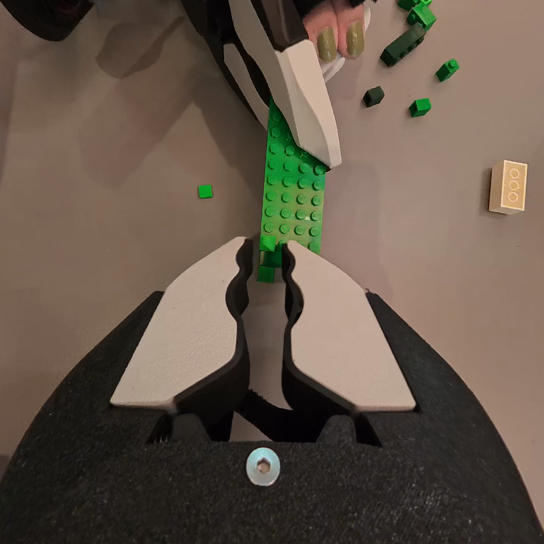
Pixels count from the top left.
(1) Along the viewing direction, how far away is the point at [386, 406]?
1) 64 mm
2) 100 mm
Solution: 1
(2) Which one's further back, the point at [307, 416] or the green plate at pixel [293, 192]?
1) the point at [307, 416]
2) the green plate at pixel [293, 192]
Solution: 2
(3) distance camera the point at [283, 435]
1) 182 mm
2) 352 mm
3) 1316 mm
4) 681 mm
Solution: 1
(4) From the camera, how far is the point at [68, 320]?
1) 177 mm
2) 363 mm
3) 86 mm
4) 42 mm
Solution: 1
(5) What's the camera's distance to the point at [105, 393]?
1) 37 mm
2) 65 mm
3) 113 mm
4) 199 mm
Solution: 2
(6) Verify: the point at [338, 405] has smaller depth from the camera than the point at [12, 7].
1) Yes
2) No
Solution: 1
